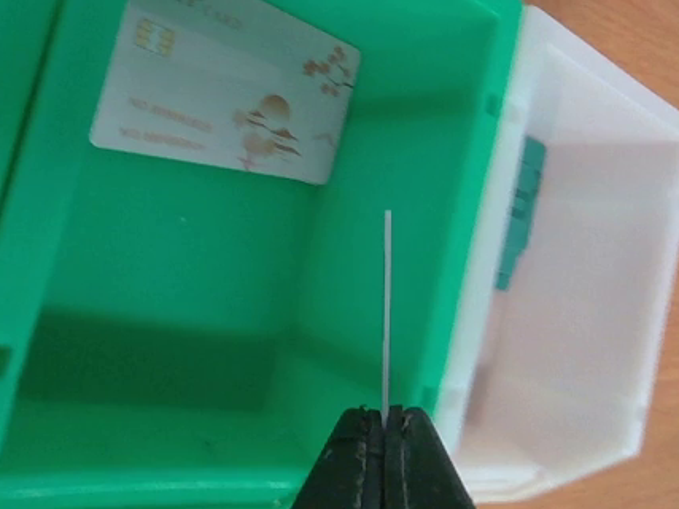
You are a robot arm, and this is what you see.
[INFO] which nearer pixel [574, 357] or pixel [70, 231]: Pixel [70, 231].
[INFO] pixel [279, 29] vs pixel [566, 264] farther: Pixel [566, 264].
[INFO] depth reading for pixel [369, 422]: 88mm.
